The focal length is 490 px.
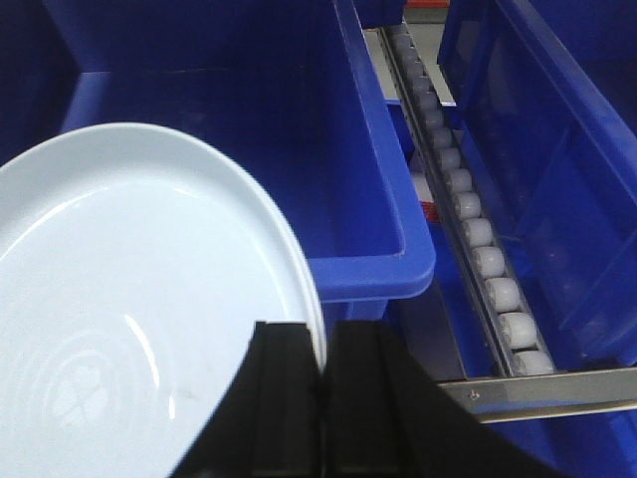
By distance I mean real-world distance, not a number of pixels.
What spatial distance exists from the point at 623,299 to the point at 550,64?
18.1cm

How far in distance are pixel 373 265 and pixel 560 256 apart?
0.242 meters

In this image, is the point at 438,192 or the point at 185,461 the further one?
the point at 438,192

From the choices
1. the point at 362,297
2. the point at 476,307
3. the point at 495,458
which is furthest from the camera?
the point at 476,307

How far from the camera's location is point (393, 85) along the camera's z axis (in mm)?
713

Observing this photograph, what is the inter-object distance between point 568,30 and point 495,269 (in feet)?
1.245

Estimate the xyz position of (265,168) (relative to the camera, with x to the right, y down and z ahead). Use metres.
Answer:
(-0.056, -0.059, 0.533)

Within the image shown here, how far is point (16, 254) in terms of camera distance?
6.83 inches

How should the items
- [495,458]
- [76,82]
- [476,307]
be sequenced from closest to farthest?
[495,458]
[476,307]
[76,82]

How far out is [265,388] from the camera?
0.284 ft

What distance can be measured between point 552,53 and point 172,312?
0.355m

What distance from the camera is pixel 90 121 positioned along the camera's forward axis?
0.576m

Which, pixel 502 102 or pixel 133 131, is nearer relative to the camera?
pixel 133 131

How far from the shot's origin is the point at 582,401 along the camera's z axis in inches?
14.51

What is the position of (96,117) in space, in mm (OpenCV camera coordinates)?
(-260, -125, 583)

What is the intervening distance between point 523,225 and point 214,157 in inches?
15.12

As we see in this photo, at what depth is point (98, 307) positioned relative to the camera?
0.163m

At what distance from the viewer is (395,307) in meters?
0.410

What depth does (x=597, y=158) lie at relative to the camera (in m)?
0.349

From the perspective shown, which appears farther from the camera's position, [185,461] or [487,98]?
[487,98]

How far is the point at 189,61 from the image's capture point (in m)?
0.640

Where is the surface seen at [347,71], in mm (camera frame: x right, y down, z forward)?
(23, -112, 364)

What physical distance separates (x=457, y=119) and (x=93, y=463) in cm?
56.8
